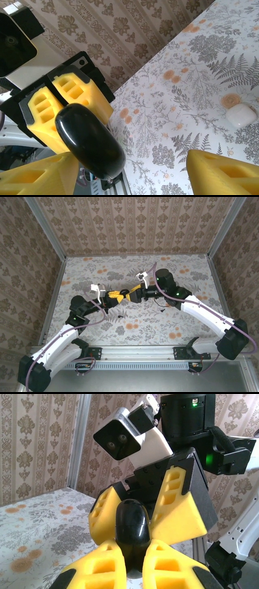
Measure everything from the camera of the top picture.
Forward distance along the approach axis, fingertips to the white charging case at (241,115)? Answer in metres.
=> 0.192 metres
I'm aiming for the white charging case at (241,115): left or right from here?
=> right
